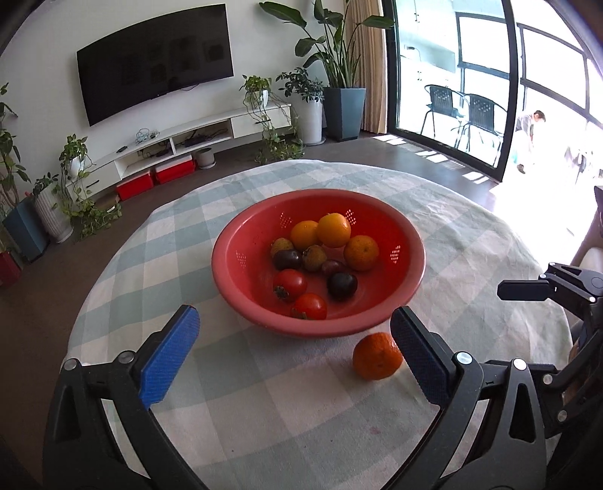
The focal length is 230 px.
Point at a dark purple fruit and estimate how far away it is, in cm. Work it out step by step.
Location: (342, 285)
Edges: (327, 286), (357, 286)
Apparent size = 357 - 327 = 30 px
True size ≈ 2.9 cm
Distance from the camera = focal length × true size / apparent size = 230 × 2.9 / 30 = 22.2 cm
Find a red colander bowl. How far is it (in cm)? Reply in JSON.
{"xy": [244, 269], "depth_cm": 23.5}
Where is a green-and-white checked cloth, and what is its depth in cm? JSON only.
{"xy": [258, 409], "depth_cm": 14.7}
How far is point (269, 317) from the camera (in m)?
0.149
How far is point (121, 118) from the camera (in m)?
1.395
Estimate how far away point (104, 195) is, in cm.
157.9
